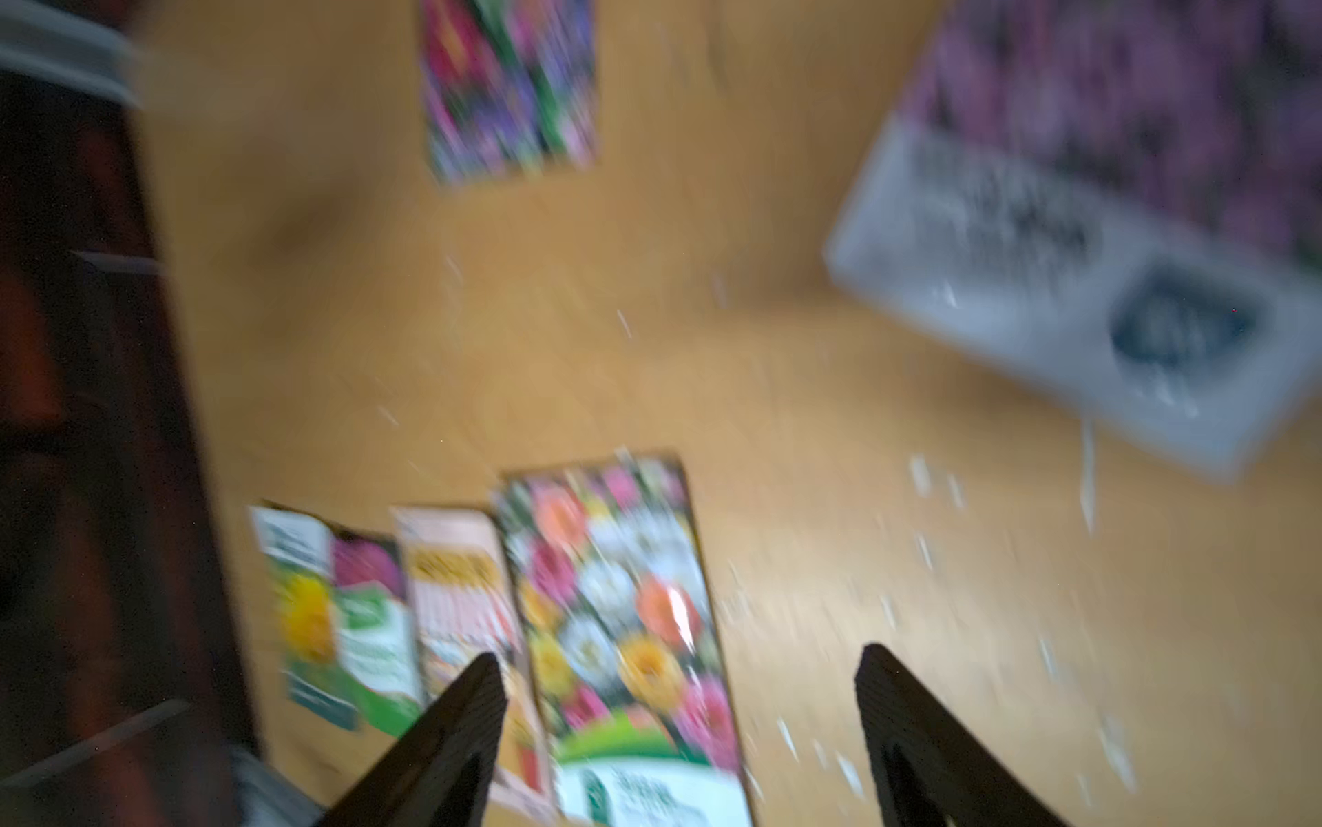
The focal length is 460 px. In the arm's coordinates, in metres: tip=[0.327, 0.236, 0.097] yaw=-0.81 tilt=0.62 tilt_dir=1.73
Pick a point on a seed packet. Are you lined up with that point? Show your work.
Seed packet: pixel (599, 526)
Going straight down, the gripper lands at: (794, 527)
Gap right in the image ~ -0.092 m
Gap up in the image ~ -0.017 m
Image right, in the arm's axes = (cos(yaw), sin(yaw)) = (cos(-0.81), sin(-0.81)) = (0.689, -0.724)
Image up, in the arm's axes = (-sin(yaw), cos(yaw)) = (0.724, 0.689)
Move = gap right * image right + gap up * image up = -0.092 * (0.689, -0.724) + (-0.017) * (0.724, 0.689) = (-0.076, 0.055) m
New position = tip + move = (0.327, 0.236) + (-0.076, 0.055) = (0.251, 0.291) m
Length of the move = sqrt((-0.076)**2 + 0.055**2) = 0.094 m
Lined up (within 0.02 m)? 0.094 >= 0.02, so no
